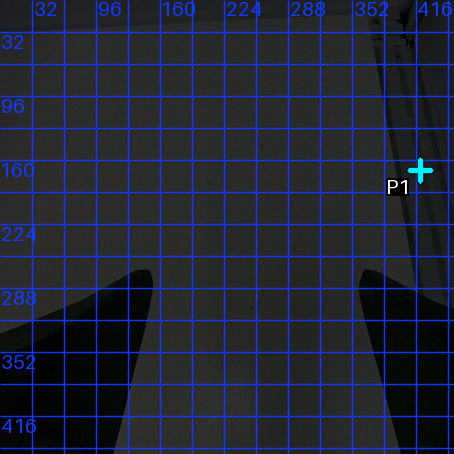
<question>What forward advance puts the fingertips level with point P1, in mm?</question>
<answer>271 mm</answer>
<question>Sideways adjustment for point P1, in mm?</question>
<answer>Right by 205 mm</answer>
